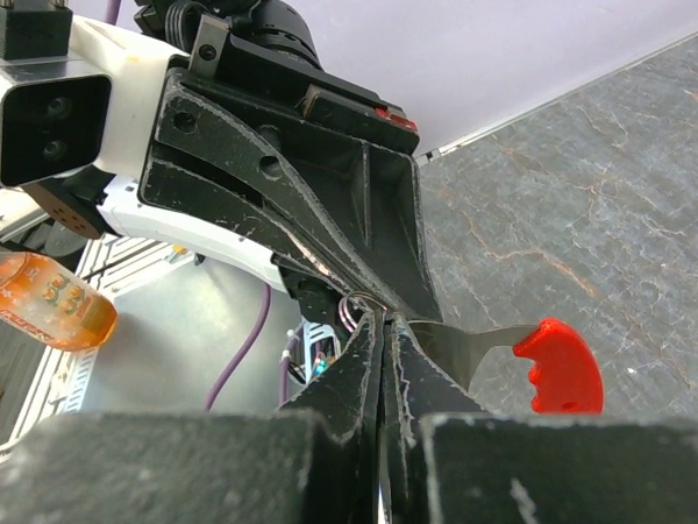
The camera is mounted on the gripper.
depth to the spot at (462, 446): 3.2 cm
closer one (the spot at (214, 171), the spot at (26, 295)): The spot at (214, 171)
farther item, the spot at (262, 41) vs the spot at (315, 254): The spot at (262, 41)
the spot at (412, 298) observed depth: 17.5 cm
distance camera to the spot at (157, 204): 19.9 cm
